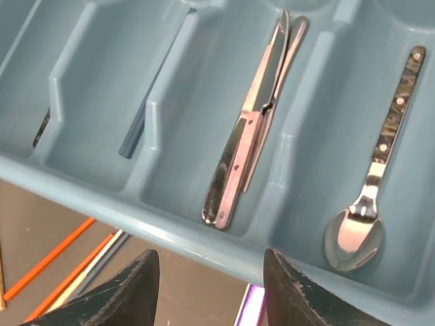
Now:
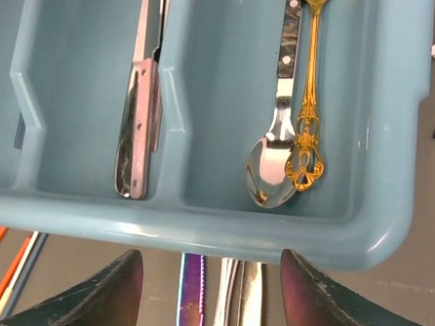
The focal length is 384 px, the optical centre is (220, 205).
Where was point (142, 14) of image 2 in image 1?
[260, 70]
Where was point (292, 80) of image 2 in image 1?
[384, 166]
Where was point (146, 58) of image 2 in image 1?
[255, 110]
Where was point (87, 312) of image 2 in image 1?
on the gripper
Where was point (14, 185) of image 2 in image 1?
[121, 191]
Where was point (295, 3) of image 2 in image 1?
[401, 101]
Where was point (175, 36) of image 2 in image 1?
[299, 110]
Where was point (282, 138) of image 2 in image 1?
[362, 213]
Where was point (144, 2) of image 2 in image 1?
[264, 60]
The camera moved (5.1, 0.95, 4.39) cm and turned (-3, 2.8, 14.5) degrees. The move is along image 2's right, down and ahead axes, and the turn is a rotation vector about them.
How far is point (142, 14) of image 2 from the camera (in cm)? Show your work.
In image 1: (260, 70)
Lens distortion: small
With the camera's turn undone = (260, 70) rotated by (3, -2.8, -14.5) degrees = (204, 44)
Parallax in x = 204 - 142 = 62 px
Pixels from centre = 204 - 220 = -16 px
Depth = (focal length * move right - pixels from centre * move ahead) / parallax = (384 * 5.1 - (-16) * 4.39) / 62 = (1958.4 - (-70.24)) / 62 = 2028.64 / 62 = 32.7 cm
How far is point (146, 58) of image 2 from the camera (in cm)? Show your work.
In image 1: (255, 110)
Lens distortion: small
With the camera's turn undone = (255, 110) rotated by (3, -2.8, -14.5) degrees = (209, 85)
Parallax in x = 209 - 146 = 63 px
Pixels from centre = 209 - 220 = -11 px
Depth = (focal length * move right - pixels from centre * move ahead) / parallax = (384 * 5.1 - (-11) * 4.39) / 63 = (1958.4 - (-48.29)) / 63 = 2006.69 / 63 = 31.9 cm
